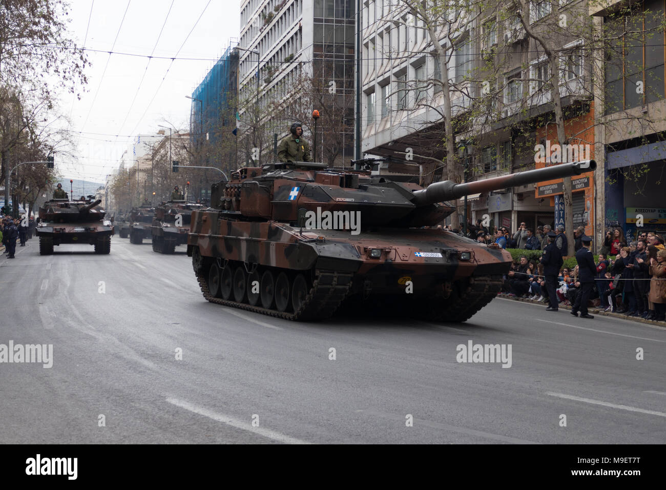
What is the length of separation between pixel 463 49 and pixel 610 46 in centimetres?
1754

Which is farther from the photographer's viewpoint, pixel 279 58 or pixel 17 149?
pixel 279 58

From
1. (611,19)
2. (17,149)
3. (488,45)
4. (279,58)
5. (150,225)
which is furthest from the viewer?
(279,58)

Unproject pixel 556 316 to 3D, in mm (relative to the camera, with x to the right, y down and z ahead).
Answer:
(4565, 1459, 17125)

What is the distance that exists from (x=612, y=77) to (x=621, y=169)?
9.43ft

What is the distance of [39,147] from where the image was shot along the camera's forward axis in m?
64.1

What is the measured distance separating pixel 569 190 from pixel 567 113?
790 centimetres

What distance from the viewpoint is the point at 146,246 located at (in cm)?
4631

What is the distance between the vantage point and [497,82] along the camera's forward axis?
27.3 metres

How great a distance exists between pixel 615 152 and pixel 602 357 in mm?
16425

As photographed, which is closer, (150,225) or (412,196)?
(412,196)

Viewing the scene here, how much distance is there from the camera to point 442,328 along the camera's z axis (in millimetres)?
13711

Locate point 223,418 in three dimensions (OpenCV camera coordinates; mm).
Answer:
(-857, 1358, 6570)

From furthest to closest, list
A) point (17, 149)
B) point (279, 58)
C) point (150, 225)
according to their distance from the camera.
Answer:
point (279, 58)
point (17, 149)
point (150, 225)

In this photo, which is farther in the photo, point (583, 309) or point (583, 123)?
point (583, 123)

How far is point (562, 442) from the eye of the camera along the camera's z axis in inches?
231

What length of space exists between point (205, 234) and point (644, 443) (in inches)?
528

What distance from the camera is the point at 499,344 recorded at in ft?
37.5

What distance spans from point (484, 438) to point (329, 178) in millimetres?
9451

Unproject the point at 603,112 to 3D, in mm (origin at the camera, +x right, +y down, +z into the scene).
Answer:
(7564, -3700, 23438)

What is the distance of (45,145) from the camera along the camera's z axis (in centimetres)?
6425

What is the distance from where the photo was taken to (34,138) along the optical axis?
5544 centimetres

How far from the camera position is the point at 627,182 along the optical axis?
26.3 metres
